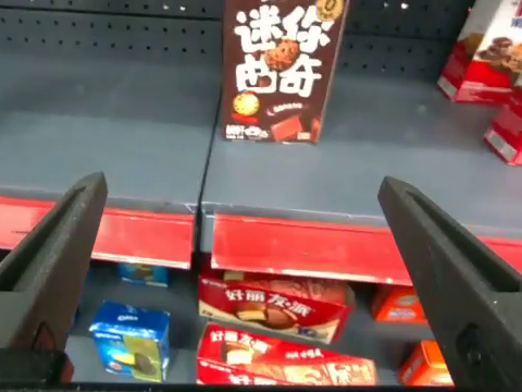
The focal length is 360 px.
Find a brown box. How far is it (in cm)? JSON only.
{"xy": [283, 34], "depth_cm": 29.5}
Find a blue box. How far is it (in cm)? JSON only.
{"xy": [128, 328], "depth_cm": 49.4}
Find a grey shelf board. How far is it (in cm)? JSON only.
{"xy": [404, 135], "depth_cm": 37.3}
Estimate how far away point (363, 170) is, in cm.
32.1
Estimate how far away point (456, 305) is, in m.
0.083
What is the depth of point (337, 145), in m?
0.354
